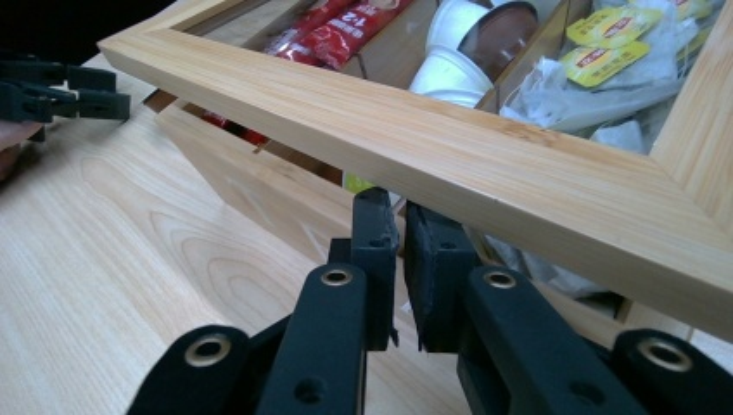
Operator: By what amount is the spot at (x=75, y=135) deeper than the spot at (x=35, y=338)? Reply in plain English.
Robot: It's 13.4 centimetres deeper.
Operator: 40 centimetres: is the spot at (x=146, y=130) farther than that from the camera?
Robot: no
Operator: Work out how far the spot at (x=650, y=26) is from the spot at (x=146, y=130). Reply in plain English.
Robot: The distance is about 36.2 centimetres.
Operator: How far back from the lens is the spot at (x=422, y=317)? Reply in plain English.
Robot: Maybe 8.3 centimetres.
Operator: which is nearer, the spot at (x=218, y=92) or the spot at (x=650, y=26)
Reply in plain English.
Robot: That's the spot at (x=218, y=92).
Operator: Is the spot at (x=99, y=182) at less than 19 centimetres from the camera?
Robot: no
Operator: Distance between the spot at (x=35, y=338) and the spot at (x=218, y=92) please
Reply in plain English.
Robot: Close to 21.1 centimetres.
